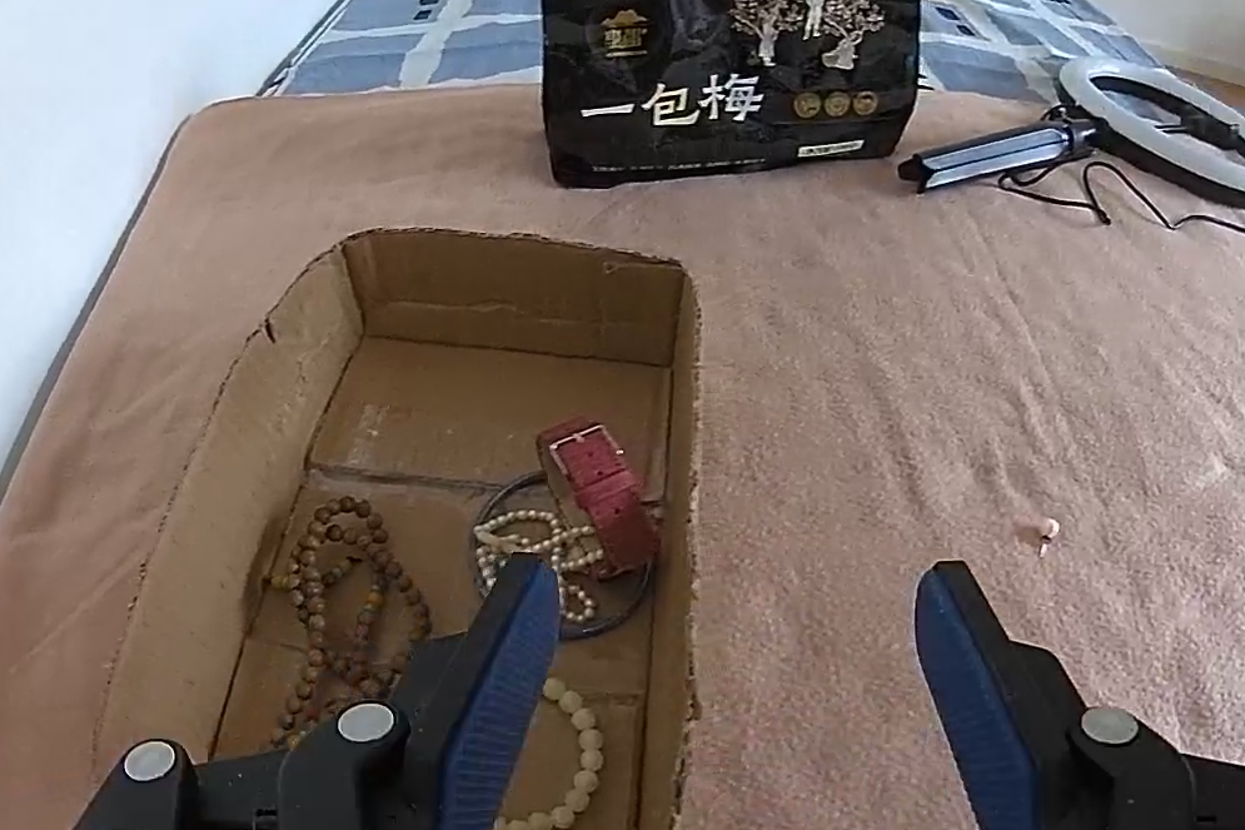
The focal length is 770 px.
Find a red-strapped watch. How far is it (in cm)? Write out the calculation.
Position in the image: (578, 448)
Edge pixels: (561, 424), (641, 567)
Size in the image = sqrt((641 - 561)**2 + (567 - 424)**2) = 164 px
Physical size ~ 5.5 cm
Distance from the camera = focal length * physical size / size in the image = 770 * 5.5 / 164 = 25.8 cm
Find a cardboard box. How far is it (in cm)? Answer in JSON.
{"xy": [404, 374], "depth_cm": 33.1}
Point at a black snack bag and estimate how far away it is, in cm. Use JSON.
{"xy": [682, 53], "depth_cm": 42.1}
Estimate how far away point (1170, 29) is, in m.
1.648
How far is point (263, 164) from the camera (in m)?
0.443
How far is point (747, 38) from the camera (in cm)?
42.9
